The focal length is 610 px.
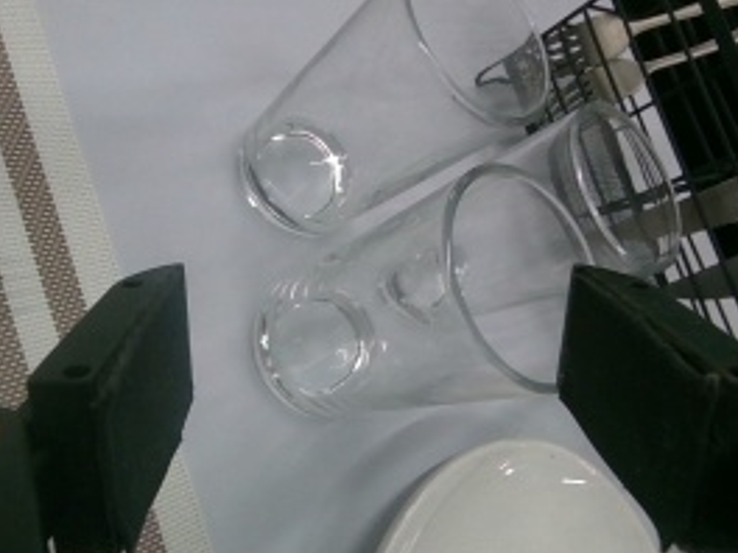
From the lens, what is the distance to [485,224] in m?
0.203

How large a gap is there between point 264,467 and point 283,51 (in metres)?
0.189

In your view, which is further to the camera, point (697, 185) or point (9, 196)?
point (697, 185)

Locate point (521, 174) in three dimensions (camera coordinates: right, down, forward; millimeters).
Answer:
(43, -29, 178)

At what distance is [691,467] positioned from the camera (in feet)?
0.247

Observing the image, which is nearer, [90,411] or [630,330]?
[90,411]

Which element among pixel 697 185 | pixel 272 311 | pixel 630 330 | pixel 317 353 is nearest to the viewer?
pixel 630 330

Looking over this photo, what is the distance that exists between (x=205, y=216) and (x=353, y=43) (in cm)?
8.9

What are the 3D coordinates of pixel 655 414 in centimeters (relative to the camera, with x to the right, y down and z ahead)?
(3.7, 1.8, 8.2)

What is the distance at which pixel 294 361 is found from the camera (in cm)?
22.0

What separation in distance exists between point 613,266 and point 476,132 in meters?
0.063

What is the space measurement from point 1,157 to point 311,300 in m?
0.114

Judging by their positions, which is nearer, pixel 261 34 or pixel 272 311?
pixel 272 311

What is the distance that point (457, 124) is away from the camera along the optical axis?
0.182 metres

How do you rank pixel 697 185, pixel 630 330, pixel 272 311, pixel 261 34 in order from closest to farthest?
pixel 630 330 → pixel 272 311 → pixel 261 34 → pixel 697 185

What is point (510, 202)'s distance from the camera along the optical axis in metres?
0.190

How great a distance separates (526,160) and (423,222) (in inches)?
2.69

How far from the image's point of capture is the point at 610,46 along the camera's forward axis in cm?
31.8

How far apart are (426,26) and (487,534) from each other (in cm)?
21.0

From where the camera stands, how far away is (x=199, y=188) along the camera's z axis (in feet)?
0.772

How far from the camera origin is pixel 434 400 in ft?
0.604

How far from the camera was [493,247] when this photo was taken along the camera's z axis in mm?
207

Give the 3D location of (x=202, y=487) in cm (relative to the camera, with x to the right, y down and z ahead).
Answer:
(-5.7, 7.2, 20.4)
